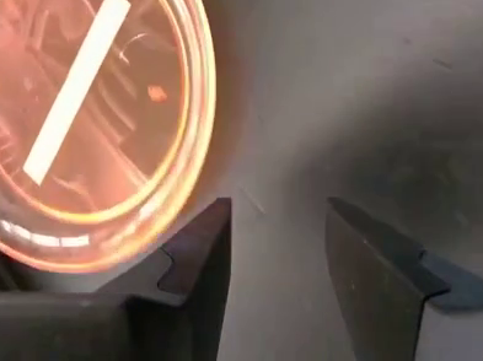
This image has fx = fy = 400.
**Question:** Across and up/down, how far is the small orange translucent plate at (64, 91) from where the TCP is pointing? I need it in inches.
**Answer:** left by 3.6 inches / up by 0.6 inches

